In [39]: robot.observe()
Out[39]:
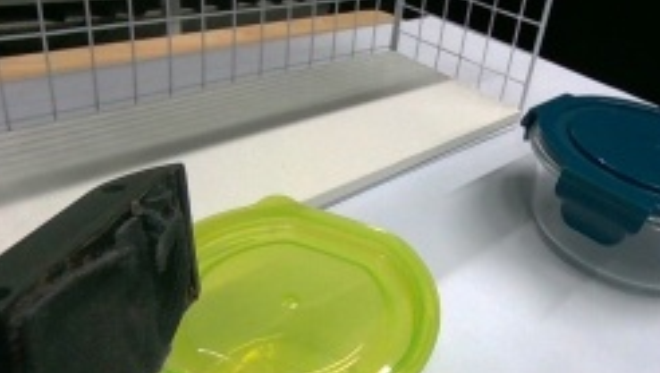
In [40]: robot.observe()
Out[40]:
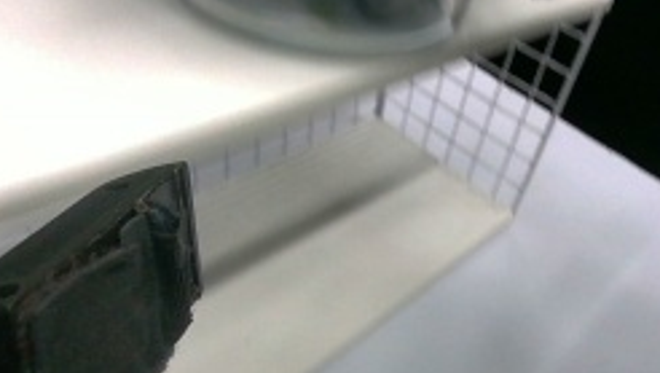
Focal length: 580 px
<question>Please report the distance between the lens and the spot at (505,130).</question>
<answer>0.556 m</answer>
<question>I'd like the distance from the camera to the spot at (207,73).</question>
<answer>0.194 m</answer>
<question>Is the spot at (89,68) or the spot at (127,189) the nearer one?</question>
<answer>the spot at (127,189)</answer>
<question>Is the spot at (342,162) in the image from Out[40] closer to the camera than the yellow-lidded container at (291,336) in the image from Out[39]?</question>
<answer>no</answer>
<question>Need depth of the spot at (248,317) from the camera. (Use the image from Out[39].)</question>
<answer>0.203 m</answer>
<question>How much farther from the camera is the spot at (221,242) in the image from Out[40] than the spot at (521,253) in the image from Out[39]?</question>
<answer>0.053 m</answer>
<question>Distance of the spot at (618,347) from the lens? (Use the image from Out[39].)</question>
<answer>0.278 m</answer>
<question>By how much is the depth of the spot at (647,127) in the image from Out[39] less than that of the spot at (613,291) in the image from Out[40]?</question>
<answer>0.069 m</answer>
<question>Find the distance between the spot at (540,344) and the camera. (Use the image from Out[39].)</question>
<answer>0.277 m</answer>
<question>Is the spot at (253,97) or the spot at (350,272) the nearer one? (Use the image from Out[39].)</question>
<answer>the spot at (350,272)</answer>
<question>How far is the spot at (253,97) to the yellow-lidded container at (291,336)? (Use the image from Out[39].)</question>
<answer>0.279 m</answer>
